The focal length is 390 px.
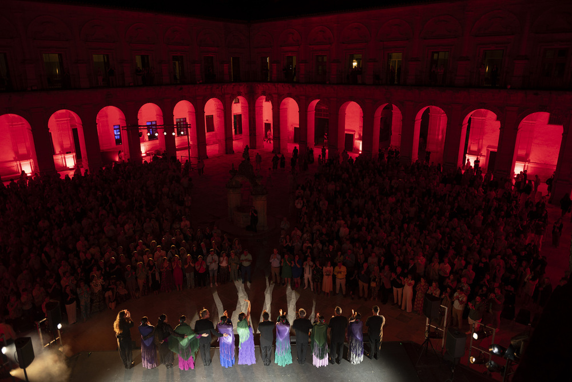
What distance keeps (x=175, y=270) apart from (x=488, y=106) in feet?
58.5

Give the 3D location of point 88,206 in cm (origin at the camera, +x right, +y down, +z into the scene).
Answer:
(-739, 59, 1472)

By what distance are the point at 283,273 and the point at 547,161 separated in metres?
18.0

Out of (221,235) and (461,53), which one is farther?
(461,53)

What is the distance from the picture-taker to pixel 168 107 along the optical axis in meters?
26.5

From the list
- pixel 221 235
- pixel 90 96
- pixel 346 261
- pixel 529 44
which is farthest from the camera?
pixel 90 96

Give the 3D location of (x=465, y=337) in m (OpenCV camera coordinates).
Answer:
(3.43, 2.80, 7.54)

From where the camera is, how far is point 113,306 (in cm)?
1066

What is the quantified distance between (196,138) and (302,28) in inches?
418

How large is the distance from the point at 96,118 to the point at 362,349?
2206cm

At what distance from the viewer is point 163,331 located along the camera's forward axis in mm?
8078

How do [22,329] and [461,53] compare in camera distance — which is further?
[461,53]

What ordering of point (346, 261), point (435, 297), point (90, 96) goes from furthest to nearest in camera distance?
point (90, 96) > point (346, 261) > point (435, 297)

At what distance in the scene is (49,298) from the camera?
31.2ft

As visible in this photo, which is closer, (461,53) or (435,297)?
(435,297)

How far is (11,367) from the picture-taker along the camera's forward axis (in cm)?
835

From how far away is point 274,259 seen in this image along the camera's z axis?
1185cm

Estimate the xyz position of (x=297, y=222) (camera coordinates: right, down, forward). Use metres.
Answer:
(0.49, 1.34, 16.61)

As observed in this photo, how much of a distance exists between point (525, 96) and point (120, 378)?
20.4m

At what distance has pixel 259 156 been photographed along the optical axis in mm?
25500

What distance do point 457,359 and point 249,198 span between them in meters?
11.0

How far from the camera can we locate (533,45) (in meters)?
18.9

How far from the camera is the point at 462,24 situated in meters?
20.7
